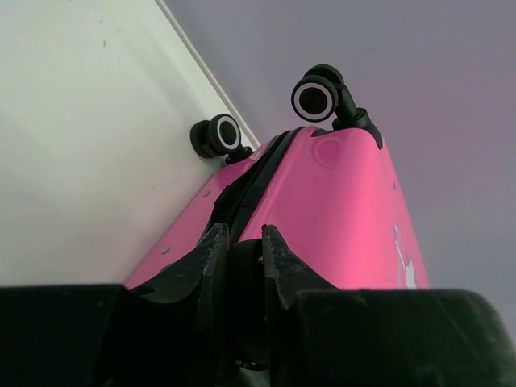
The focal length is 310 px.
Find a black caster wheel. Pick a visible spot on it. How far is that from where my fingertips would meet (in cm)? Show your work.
Where the fingertips would meet: at (241, 234), depth ≈ 14.9 cm
Black caster wheel: at (215, 137), depth ≈ 40.4 cm
Forward = object depth - fingertip depth = 40.4 - 14.9 = 25.5 cm
Right of the fingertips ≈ -4.4 cm
Down from the fingertips ≈ -9.8 cm
Total distance = √(forward² + right² + down²) = √(25.5² + (-4.4)² + (-9.8)²) = 27.7 cm
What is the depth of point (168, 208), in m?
0.367
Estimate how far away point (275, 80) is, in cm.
49.7
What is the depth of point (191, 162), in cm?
41.9
